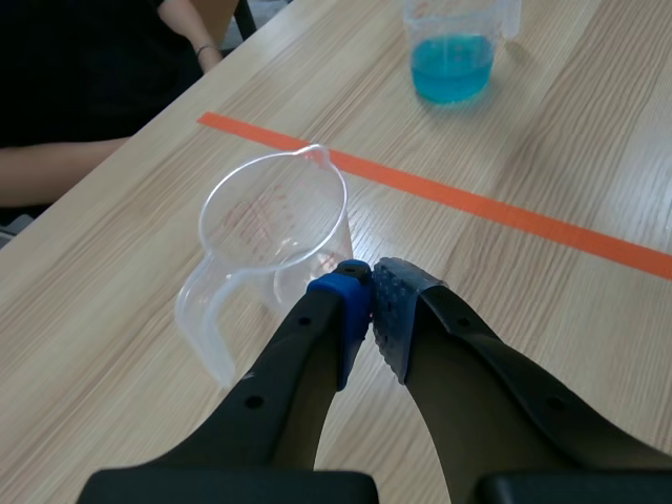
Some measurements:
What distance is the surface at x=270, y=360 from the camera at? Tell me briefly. I'd estimate 6.9 cm.
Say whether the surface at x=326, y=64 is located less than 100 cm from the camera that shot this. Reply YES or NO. YES.
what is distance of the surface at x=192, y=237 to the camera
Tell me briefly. About 36.7 cm.
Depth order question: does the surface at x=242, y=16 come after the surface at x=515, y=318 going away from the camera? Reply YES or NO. YES.
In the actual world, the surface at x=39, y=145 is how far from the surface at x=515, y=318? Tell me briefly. 64.9 cm or so.
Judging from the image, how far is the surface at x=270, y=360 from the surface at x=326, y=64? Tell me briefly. 48.2 cm
